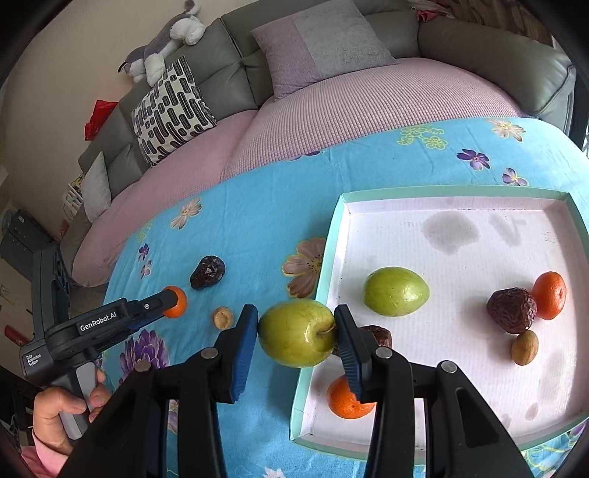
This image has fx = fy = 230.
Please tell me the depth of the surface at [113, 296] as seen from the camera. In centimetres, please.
39.0
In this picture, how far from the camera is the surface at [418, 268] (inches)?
7.1
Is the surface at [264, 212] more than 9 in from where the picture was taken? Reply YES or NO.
YES
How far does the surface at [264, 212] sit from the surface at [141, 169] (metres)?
1.214
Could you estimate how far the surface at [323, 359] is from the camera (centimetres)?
10.7
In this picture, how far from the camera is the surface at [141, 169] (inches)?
41.4
